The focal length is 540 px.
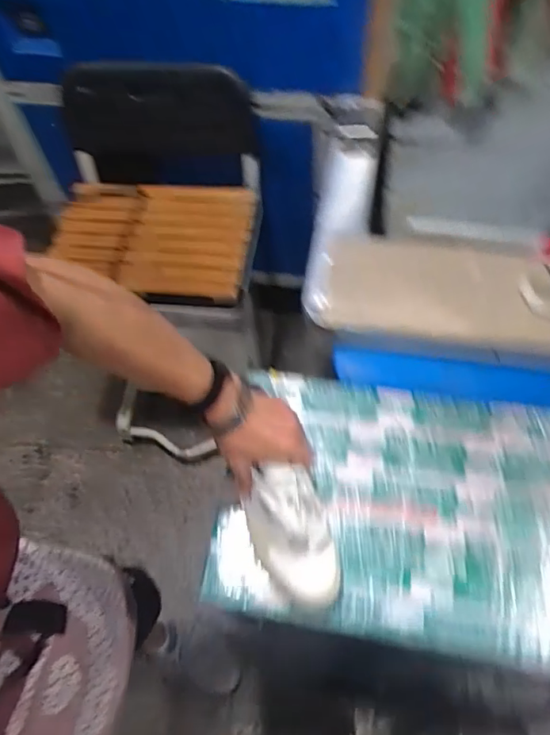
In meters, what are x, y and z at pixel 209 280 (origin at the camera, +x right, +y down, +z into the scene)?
(-0.120, -0.159, 0.991)

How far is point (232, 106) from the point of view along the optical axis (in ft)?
3.369

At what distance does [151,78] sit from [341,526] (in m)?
0.855

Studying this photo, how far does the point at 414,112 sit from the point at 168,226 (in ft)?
1.691

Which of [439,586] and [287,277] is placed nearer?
[439,586]

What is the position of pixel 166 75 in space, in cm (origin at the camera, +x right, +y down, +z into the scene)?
(-19.9, -53.2, 98.4)

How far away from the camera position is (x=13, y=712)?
0.462 m

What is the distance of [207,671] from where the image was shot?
1233mm

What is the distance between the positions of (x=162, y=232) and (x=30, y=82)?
40.5cm

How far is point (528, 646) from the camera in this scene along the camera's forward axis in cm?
62.6

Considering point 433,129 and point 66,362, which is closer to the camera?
point 433,129

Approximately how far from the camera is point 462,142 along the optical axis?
3.258 ft

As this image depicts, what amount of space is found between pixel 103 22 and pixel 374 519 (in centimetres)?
98.8

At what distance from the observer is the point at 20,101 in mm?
1083

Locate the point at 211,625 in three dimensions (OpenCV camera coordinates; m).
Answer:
(-0.150, 0.611, 1.282)

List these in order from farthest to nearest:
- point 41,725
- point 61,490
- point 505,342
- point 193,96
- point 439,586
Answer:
point 61,490
point 193,96
point 505,342
point 439,586
point 41,725

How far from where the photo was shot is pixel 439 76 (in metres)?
0.971

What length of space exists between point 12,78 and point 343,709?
1.465m

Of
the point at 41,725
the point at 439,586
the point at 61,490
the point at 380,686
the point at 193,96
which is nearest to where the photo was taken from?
the point at 41,725

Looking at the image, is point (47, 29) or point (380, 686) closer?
point (47, 29)

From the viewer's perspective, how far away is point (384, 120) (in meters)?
0.986

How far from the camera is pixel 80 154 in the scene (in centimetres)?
110.3

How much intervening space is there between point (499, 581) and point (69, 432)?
1.217 metres
